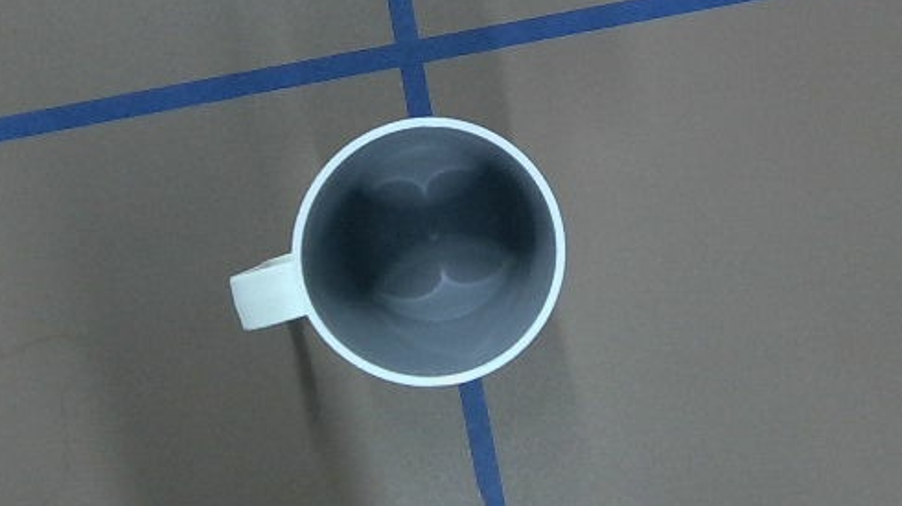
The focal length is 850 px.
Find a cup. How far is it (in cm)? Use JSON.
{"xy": [431, 249], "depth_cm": 35.6}
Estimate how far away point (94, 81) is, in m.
0.358
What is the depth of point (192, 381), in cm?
35.6
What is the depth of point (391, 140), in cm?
28.1
